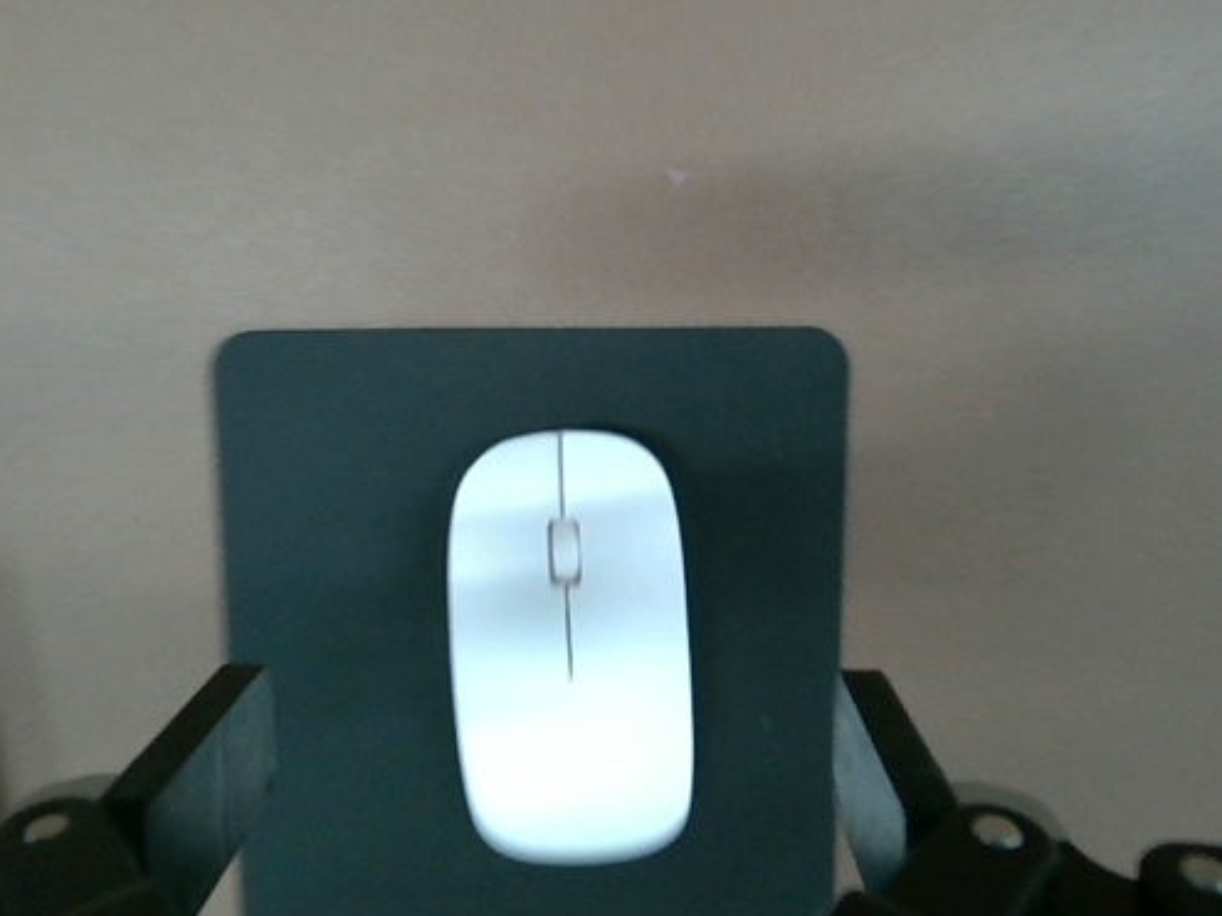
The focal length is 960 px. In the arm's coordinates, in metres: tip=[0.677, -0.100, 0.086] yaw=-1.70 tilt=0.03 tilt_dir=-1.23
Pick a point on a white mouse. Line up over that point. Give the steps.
White mouse: at (564, 559)
Going straight down, the gripper lands at: (562, 599)
Error right in the picture ≈ 0.001 m
Error up in the picture ≈ 0.009 m
Picture right, in the arm's axes = (cos(yaw), sin(yaw)) = (cos(-1.70), sin(-1.70)) = (-0.129, -0.992)
Picture up, in the arm's axes = (-sin(yaw), cos(yaw)) = (0.992, -0.129)
Move = error right × picture right + error up × picture up = 0.001 × (-0.129, -0.992) + 0.009 × (0.992, -0.129) = (0.009, -0.002) m
New position = tip + move = (0.677, -0.100) + (0.009, -0.002) = (0.686, -0.102) m
Length of the move = √(0.009² + (-0.002)²) = 0.009 m
Lined up already (within 0.02 m)? 0.009 < 0.02, so yes
